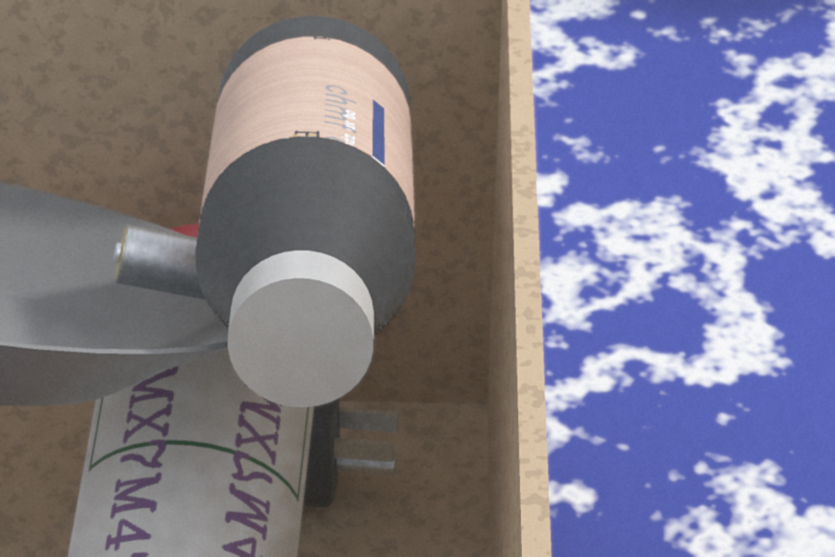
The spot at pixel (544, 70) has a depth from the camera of 89.6cm.
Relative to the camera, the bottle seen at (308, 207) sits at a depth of 53.1cm.
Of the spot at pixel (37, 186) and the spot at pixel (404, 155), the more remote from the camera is the spot at pixel (37, 186).
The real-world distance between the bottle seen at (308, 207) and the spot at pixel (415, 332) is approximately 20.3cm.
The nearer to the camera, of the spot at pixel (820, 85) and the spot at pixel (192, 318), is the spot at pixel (192, 318).
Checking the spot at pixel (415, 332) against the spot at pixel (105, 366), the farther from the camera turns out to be the spot at pixel (415, 332).
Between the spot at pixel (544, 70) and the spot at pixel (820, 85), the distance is 9.8cm.
